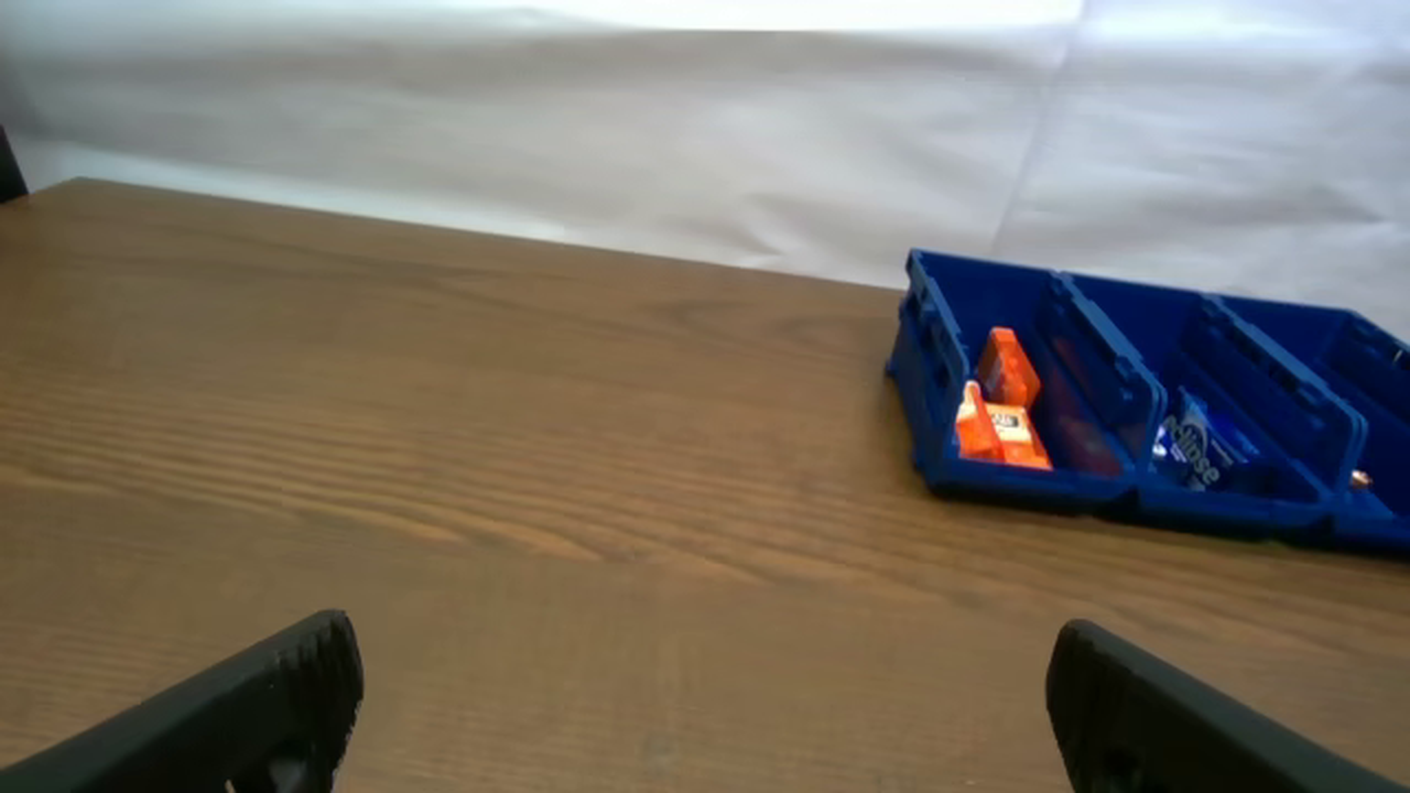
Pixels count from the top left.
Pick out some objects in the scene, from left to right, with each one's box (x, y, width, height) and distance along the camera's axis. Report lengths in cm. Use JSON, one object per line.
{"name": "blue plastic bin", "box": [888, 249, 522, 304], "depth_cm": 36.3}
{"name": "orange snack package", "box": [956, 381, 46, 82], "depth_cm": 39.6}
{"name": "orange snack package", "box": [978, 326, 62, 84], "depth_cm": 43.1}
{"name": "orange snack package", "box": [987, 403, 64, 66], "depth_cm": 39.5}
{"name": "blue snack bag", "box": [1152, 385, 119, 108], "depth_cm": 40.2}

